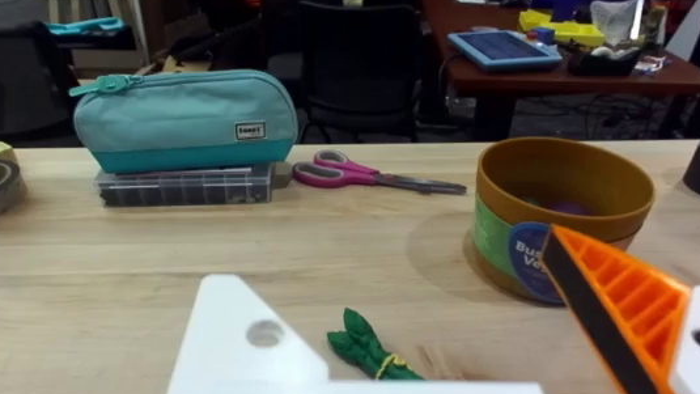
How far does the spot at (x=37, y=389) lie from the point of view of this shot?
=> 32.7 centimetres
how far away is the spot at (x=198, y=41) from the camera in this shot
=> 309.6 centimetres
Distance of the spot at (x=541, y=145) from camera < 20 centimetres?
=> No
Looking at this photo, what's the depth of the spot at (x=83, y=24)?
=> 282.8 centimetres
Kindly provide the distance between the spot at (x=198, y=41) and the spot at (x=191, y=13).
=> 57.8 centimetres
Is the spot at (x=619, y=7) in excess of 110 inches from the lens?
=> No
